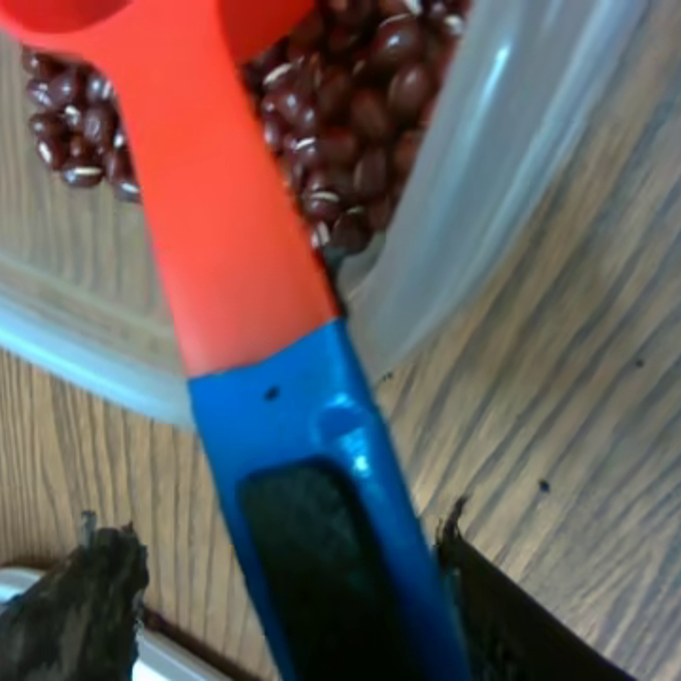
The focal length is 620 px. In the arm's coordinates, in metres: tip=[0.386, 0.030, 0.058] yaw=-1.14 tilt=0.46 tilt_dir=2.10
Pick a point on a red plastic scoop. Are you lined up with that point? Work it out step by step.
Red plastic scoop: at (243, 275)
Where the gripper would land: (415, 368)
Offset right in the picture ≈ 0.000 m
Offset up in the picture ≈ 0.051 m
Picture right, in the arm's axes = (cos(yaw), sin(yaw)) = (cos(-1.14), sin(-1.14)) = (0.418, -0.909)
Picture up, in the arm's axes = (-sin(yaw), cos(yaw)) = (0.909, 0.418)
Move = offset right × picture right + offset up × picture up = 0.000 × (0.418, -0.909) + 0.051 × (0.909, 0.418) = (0.046, 0.021) m
Goal = tip + move = (0.386, 0.030) + (0.046, 0.021) = (0.432, 0.051) m
Length of the move = √(0.046² + 0.021²) = 0.051 m
Lined up (within 0.02 m)? 0.051 ≥ 0.02, so no
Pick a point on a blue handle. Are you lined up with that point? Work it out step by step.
Blue handle: at (309, 481)
Where the gripper would land: (415, 368)
Offset right in the picture ≈ 0.012 m (measured in the arm's xy plane; from this camera angle, the point appears left of the landing spot)
Offset up in the picture ≈ 0.033 m (measured in the arm's xy plane; from this camera angle, the point appears below the landing spot)
Picture right, in the arm's axes = (cos(yaw), sin(yaw)) = (cos(-1.14), sin(-1.14)) = (0.418, -0.909)
Picture up, in the arm's axes = (-sin(yaw), cos(yaw)) = (0.909, 0.418)
Move = offset right × picture right + offset up × picture up = 0.012 × (0.418, -0.909) + 0.033 × (0.909, 0.418) = (0.035, 0.003) m
Goal = tip + move = (0.386, 0.030) + (0.035, 0.003) = (0.421, 0.033) m
Length of the move = √(0.035² + 0.003²) = 0.035 m
Lined up (within 0.02 m)? 0.035 ≥ 0.02, so no
